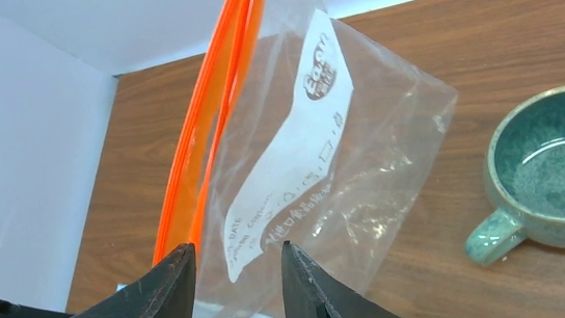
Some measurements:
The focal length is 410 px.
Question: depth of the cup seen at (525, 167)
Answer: 33.1 cm.

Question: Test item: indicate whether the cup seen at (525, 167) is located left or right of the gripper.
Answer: Right.

